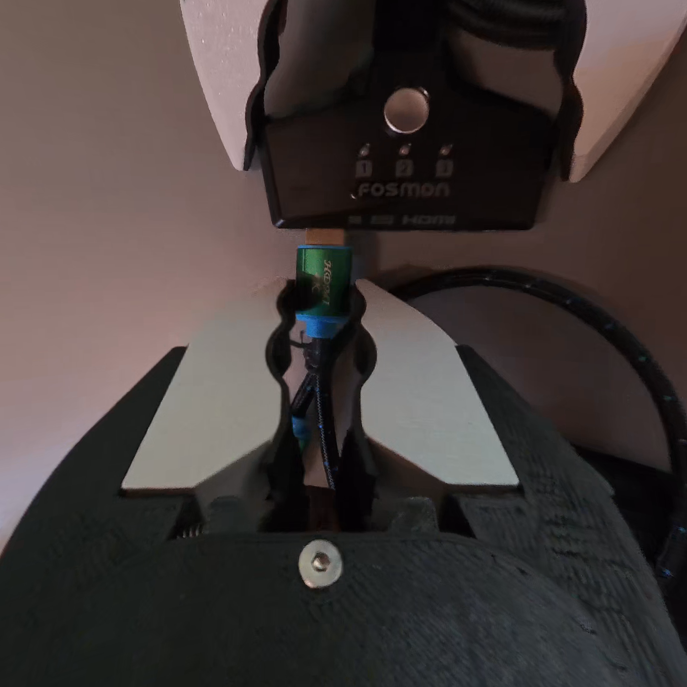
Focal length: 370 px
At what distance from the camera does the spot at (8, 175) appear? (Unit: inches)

~6.0 inches

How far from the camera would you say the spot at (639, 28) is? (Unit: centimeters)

~8.6 centimeters

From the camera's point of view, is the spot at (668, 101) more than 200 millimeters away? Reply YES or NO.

NO

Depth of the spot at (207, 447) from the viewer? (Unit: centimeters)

~7.0 centimeters

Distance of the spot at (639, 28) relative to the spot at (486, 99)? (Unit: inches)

~1.5 inches

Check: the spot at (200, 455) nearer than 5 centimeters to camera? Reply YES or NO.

NO

